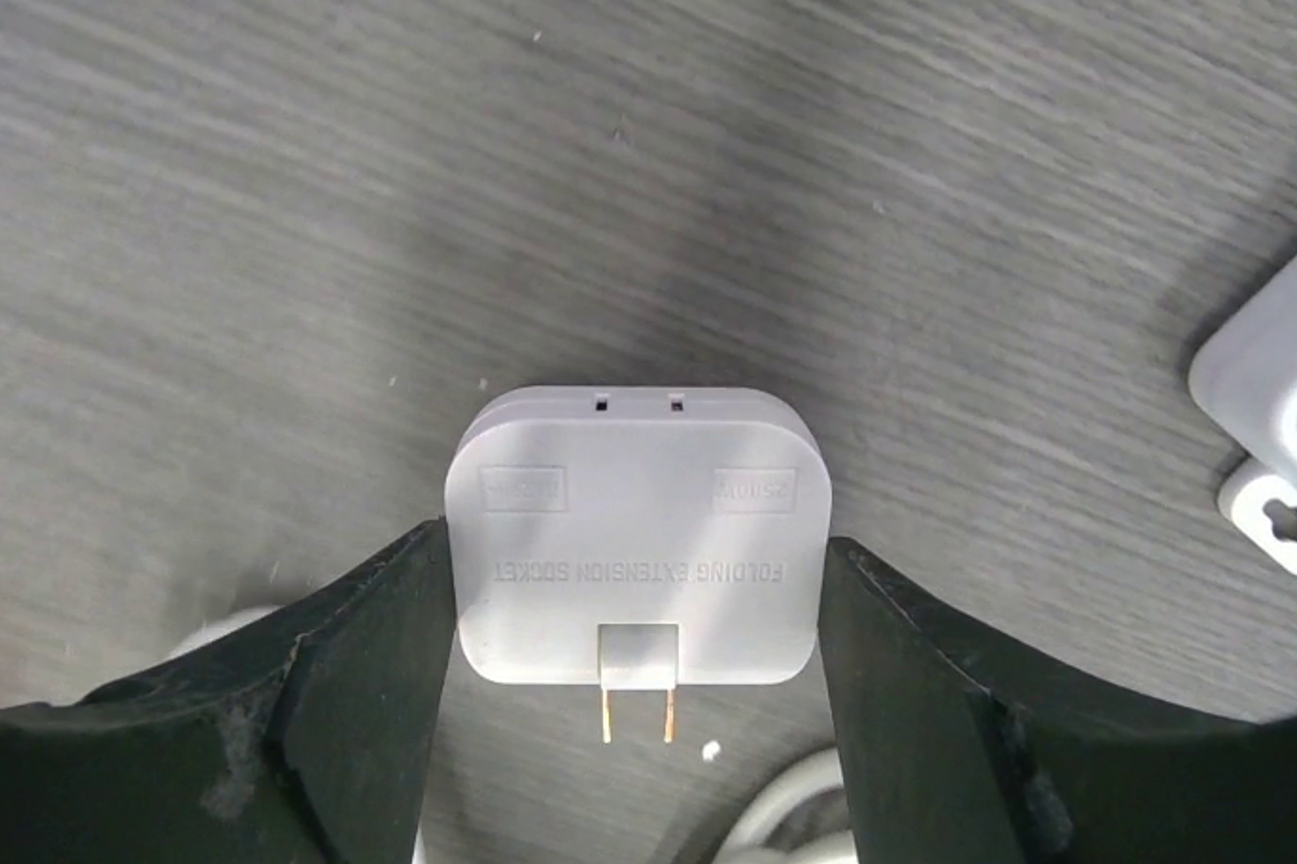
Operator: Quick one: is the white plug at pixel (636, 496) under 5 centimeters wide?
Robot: No
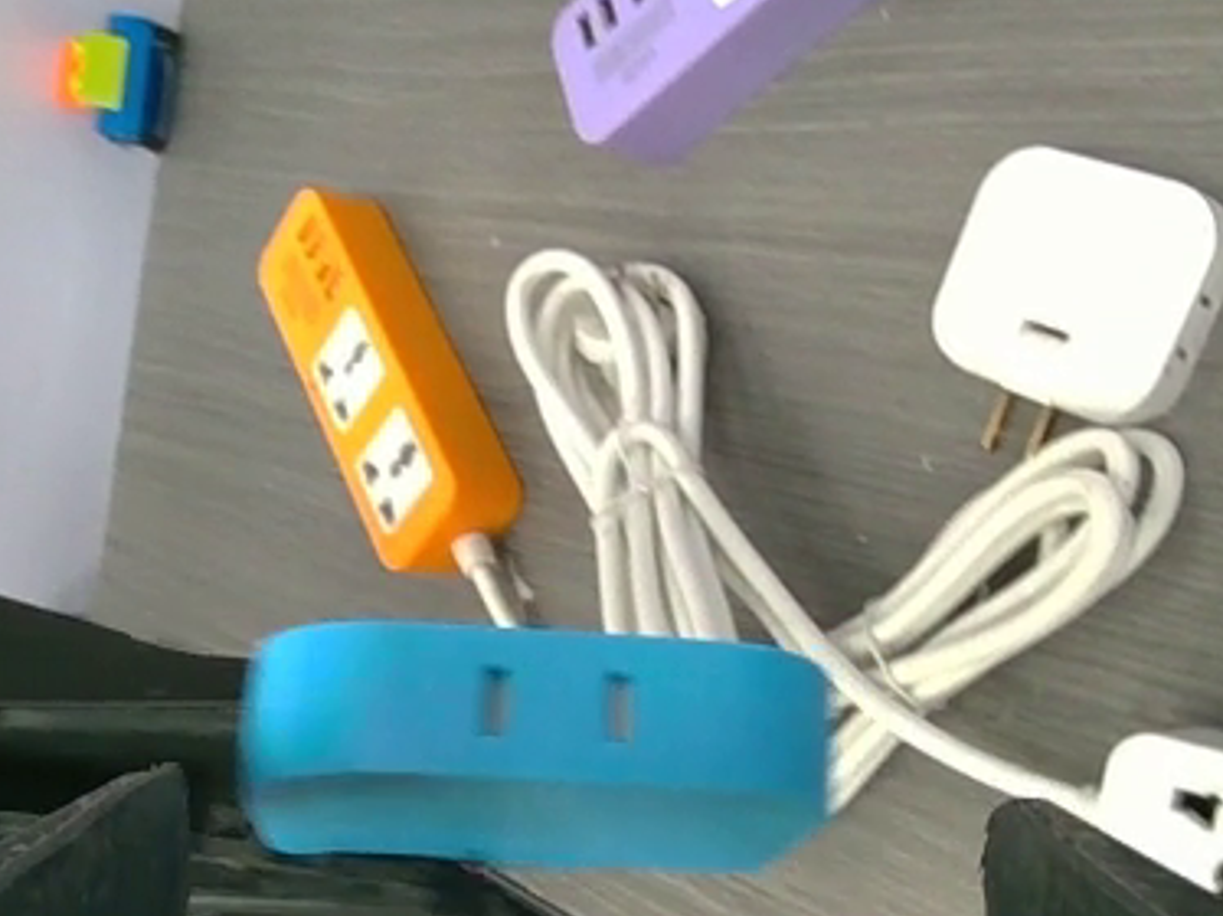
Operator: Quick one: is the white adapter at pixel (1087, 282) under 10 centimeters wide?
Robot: Yes
